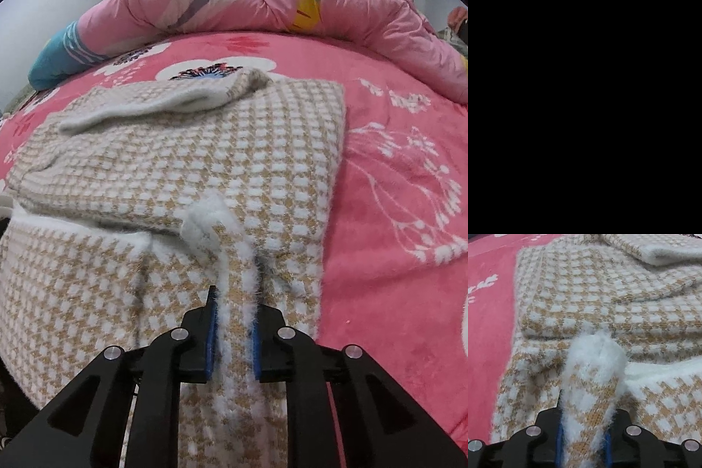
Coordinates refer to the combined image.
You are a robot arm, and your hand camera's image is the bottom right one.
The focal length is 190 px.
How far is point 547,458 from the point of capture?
67mm

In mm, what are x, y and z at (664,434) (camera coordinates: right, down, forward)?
(45, 47, 93)

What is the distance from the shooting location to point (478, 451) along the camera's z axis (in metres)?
0.060

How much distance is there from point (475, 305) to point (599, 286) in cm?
16.0

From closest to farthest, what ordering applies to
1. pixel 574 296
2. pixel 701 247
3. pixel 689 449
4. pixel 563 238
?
pixel 689 449
pixel 574 296
pixel 701 247
pixel 563 238

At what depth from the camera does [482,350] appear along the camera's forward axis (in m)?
0.165

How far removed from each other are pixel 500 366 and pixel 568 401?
0.088 m

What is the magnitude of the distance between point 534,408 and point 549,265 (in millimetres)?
128

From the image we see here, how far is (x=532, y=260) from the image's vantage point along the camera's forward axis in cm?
20.7

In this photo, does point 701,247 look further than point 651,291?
Yes

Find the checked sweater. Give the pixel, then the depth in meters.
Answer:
[658, 300], 0.150 meters

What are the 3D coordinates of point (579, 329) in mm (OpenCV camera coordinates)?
(-4, -15, 138)

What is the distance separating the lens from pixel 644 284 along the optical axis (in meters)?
0.160

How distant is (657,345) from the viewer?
136mm

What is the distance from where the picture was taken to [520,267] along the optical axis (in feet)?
0.689

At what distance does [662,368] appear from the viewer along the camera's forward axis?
0.126 metres

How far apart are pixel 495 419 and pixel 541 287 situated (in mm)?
109

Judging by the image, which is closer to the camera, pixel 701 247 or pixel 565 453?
pixel 565 453
